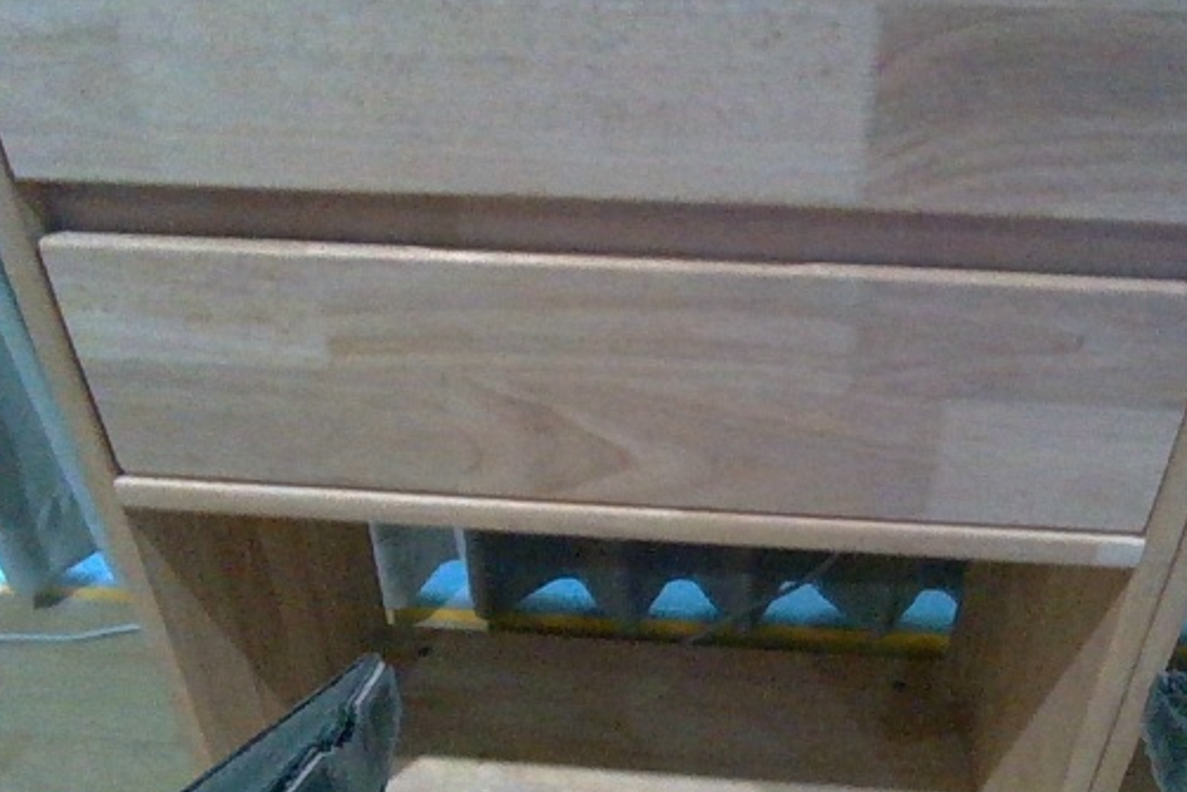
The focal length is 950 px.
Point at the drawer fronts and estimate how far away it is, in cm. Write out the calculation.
Position in the image: (637, 381)
Opposite edges: (81, 361), (1184, 409)
Size in the image = sqrt((1184 - 81)^2 + (409 - 361)^2) = 1104 px
Actual size: about 50.3 cm
Depth = focal length * actual size / size in the image = 950 * 50.3 / 1104 = 43.3 cm
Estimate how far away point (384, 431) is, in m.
0.446
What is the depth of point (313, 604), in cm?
70.3
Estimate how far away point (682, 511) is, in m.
0.456
